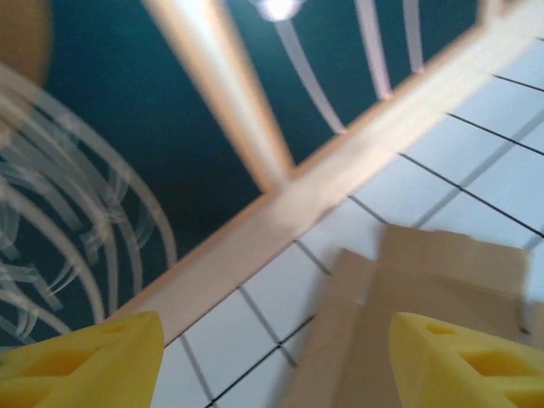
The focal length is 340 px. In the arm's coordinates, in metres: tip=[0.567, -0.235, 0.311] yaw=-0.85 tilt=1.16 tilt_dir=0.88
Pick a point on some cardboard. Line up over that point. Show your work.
Cardboard: at (448, 276)
Going straight down, the gripper lands: below the picture
Offset right in the picture ~ 0.104 m
Offset up in the picture ~ 0.139 m
Picture right, in the arm's axes = (cos(yaw), sin(yaw)) = (cos(-0.85), sin(-0.85)) = (0.660, -0.751)
Picture up, in the arm's axes = (-sin(yaw), cos(yaw)) = (0.751, 0.660)
Move = offset right * picture right + offset up * picture up = 0.104 * (0.660, -0.751) + 0.139 * (0.751, 0.660) = (0.173, 0.014) m
Target = tip + move = (0.567, -0.235) + (0.173, 0.014) = (0.740, -0.221) m
Distance to move = sqrt(0.173**2 + 0.014**2) = 0.174 m
Lined up before the move (within 0.02 m)? 0.174 >= 0.02, so no
